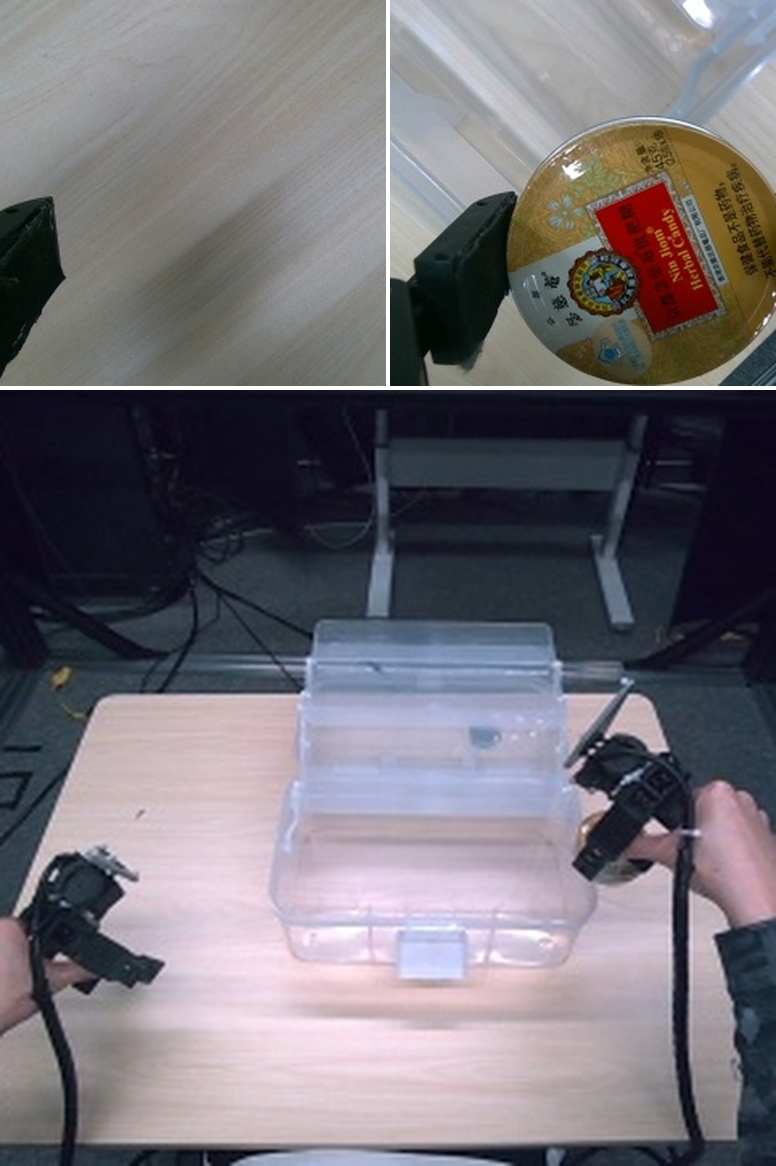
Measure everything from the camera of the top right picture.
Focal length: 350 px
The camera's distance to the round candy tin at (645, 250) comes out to 2.9 inches.
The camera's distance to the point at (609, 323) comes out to 3.1 inches.
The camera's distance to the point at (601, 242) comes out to 2.9 inches.
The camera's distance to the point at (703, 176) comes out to 2.7 inches.
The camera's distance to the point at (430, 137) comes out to 9.7 inches.
